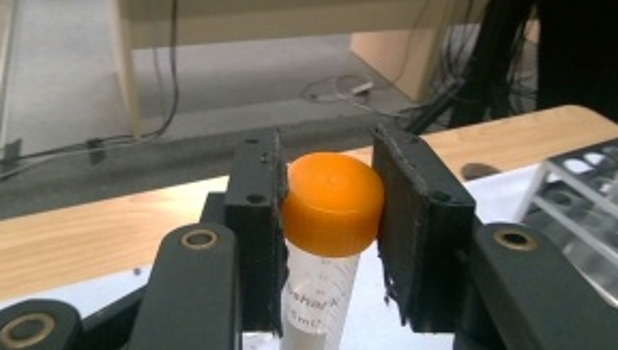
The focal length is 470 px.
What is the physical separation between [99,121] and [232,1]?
0.684 metres

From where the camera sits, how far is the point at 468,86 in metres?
1.536

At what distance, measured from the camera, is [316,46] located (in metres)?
2.388

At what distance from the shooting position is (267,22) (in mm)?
1497

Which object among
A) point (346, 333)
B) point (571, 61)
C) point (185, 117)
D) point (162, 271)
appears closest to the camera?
point (162, 271)

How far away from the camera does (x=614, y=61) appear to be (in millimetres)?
1216

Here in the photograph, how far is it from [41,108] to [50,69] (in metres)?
0.337

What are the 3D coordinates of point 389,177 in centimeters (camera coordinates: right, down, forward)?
(1.6, 0.0, 9.5)

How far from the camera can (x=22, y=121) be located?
1.611m

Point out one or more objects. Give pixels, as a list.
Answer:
- clear plastic tube (312, 331)

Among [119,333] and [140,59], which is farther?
[140,59]

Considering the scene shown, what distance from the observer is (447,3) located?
5.527 feet

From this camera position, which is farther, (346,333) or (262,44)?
(262,44)

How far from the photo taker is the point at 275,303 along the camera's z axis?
0.266 ft

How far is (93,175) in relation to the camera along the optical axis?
1411 mm

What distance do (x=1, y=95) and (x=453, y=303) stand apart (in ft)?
6.826

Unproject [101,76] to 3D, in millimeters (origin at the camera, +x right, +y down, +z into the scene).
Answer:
(-885, -422, 1922)

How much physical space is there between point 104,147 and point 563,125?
1374 mm
